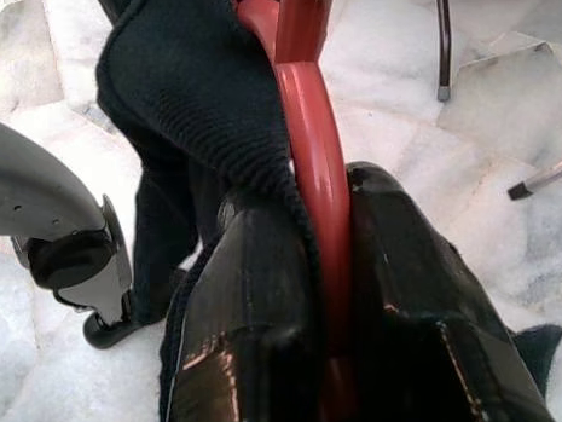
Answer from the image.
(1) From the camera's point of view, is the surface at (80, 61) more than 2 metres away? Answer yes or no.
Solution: No
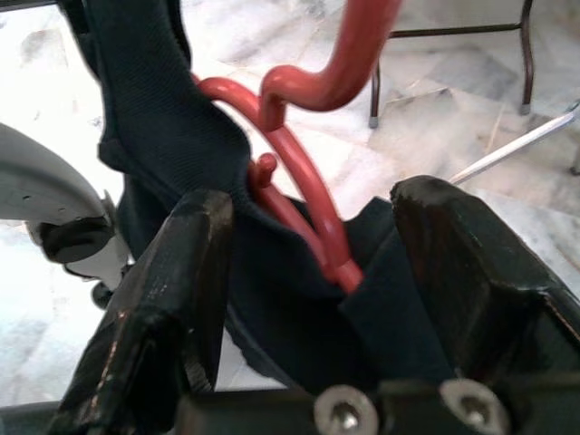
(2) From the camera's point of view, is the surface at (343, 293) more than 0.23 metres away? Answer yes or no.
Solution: No
